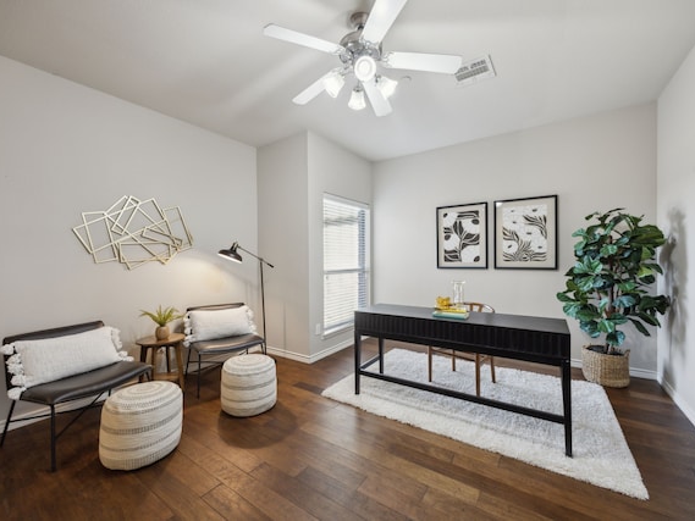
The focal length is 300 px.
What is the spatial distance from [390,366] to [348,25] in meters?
3.10

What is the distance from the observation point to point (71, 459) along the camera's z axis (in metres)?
1.85

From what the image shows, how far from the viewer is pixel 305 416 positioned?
2.39 meters

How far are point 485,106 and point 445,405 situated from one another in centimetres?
283

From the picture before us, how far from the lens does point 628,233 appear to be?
9.17ft

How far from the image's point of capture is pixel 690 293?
2383mm

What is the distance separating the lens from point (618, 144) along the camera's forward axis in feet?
10.6

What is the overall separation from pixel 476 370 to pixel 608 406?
110 centimetres

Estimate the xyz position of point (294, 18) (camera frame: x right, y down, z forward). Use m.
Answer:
(-0.33, -1.50, 1.88)

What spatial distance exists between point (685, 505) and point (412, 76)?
10.2ft

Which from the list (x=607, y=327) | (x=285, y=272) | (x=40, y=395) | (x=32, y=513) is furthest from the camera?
(x=285, y=272)

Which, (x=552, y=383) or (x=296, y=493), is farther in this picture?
(x=552, y=383)

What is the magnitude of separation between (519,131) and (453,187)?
37.2 inches

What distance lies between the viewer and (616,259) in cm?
285

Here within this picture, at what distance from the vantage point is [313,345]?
11.9 ft

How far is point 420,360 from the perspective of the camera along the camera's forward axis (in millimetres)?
3597

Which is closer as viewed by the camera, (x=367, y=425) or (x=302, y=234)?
(x=367, y=425)

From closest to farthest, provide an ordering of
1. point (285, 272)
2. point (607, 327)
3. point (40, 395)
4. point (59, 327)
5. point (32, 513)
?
point (32, 513) → point (40, 395) → point (59, 327) → point (607, 327) → point (285, 272)

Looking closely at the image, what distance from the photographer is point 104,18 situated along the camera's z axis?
1826 millimetres

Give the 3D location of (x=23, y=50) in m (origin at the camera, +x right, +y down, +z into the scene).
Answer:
(-2.30, -1.49, 2.07)

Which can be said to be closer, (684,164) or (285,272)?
(684,164)

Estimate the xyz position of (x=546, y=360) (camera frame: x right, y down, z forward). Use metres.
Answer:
(1.25, 0.63, 1.97)

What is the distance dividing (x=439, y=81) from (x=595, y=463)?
9.51 ft
